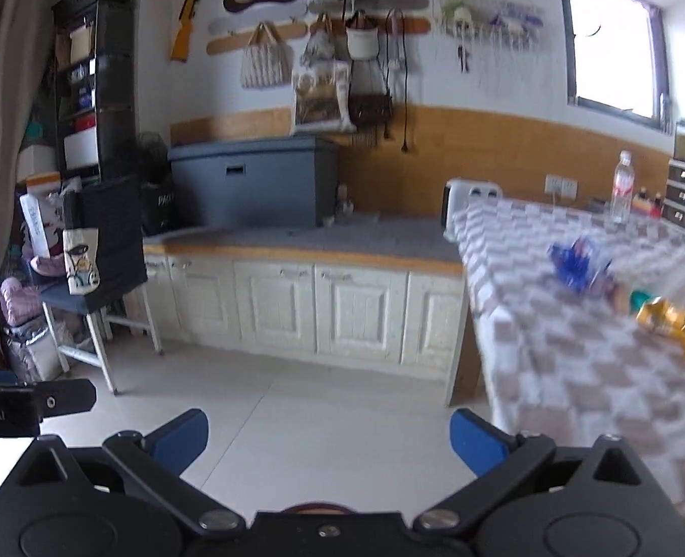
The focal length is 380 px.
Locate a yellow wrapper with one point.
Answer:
(672, 323)

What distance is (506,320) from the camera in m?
0.321

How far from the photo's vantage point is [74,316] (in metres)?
1.484

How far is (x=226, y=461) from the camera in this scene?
1.013 meters

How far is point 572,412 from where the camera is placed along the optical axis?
0.201 meters

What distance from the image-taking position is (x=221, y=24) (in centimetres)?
162.2

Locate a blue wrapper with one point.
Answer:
[576,262]

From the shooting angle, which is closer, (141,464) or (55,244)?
(141,464)

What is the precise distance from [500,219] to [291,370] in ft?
3.390

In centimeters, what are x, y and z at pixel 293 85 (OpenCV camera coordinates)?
(-23.0, -95.1, 166.1)

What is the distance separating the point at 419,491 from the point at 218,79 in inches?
81.06

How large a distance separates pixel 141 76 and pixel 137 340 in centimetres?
140.2

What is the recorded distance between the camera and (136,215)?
1326 mm

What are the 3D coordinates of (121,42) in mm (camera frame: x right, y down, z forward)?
(-1086, -1233, 1375)

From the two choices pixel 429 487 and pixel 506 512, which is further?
pixel 429 487

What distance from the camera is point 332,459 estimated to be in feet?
3.400

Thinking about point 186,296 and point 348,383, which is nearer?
point 348,383

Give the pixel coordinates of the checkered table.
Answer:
(576, 373)

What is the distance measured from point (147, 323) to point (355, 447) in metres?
1.091

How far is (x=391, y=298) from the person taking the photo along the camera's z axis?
1.329m
